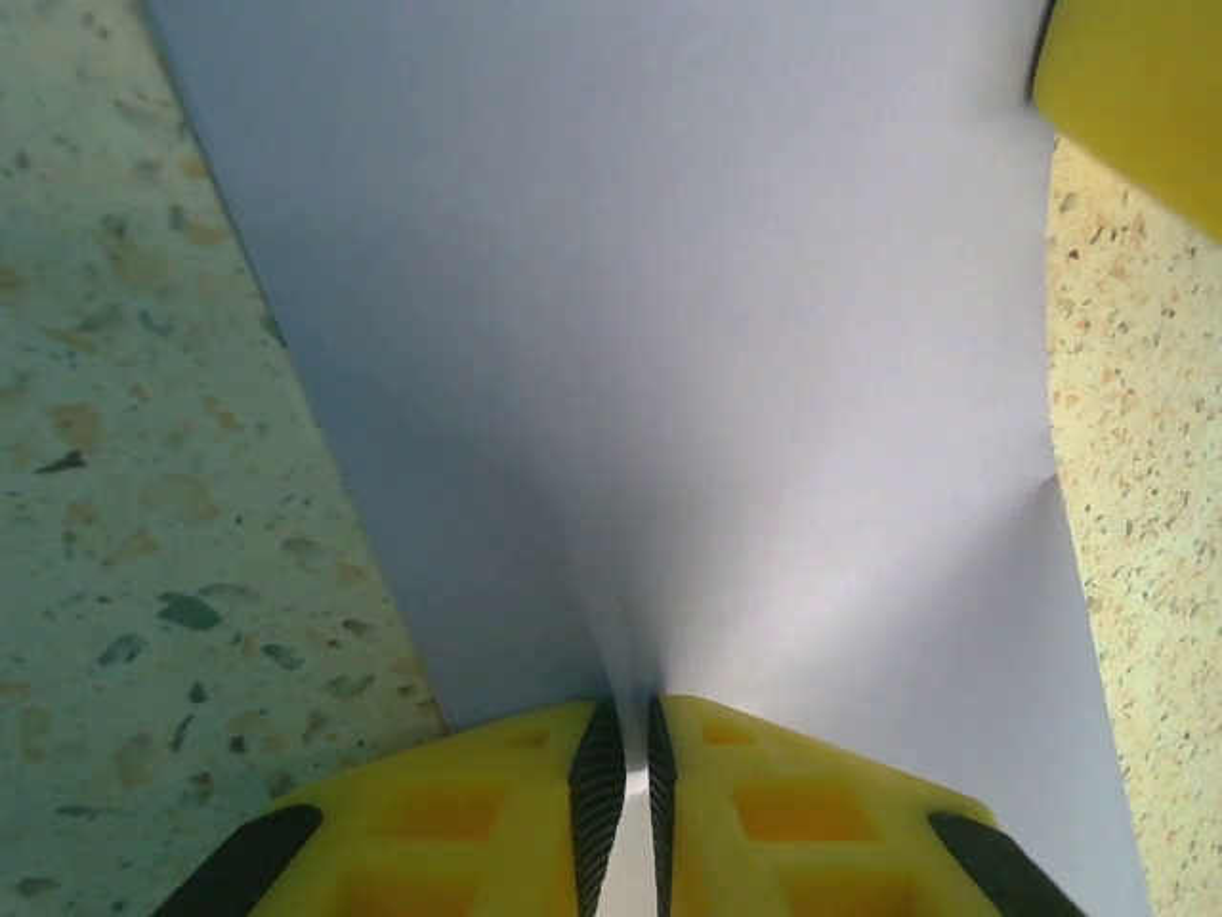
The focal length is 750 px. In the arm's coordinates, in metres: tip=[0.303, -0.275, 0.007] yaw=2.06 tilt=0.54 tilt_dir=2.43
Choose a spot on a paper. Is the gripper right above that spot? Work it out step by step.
Paper: pixel (669, 344)
Spot straight below the gripper: (621, 730)
Gap right in the image: about 0.006 m
Gap up in the image: about 0.048 m
Image right, in the arm's axes = (cos(yaw), sin(yaw)) = (cos(2.06), sin(2.06)) = (-0.470, 0.883)
Image up, in the arm's axes = (-sin(yaw), cos(yaw)) = (-0.883, -0.470)
Move = gap right * image right + gap up * image up = 0.006 * (-0.470, 0.883) + 0.048 * (-0.883, -0.470) = (-0.045, -0.017) m
Goal = tip + move = (0.303, -0.275) + (-0.045, -0.017) = (0.258, -0.292) m
Distance to move = sqrt((-0.045)^2 + (-0.017)^2) = 0.048 m
Lined up (within 0.02 m)? 0.048 >= 0.02, so no
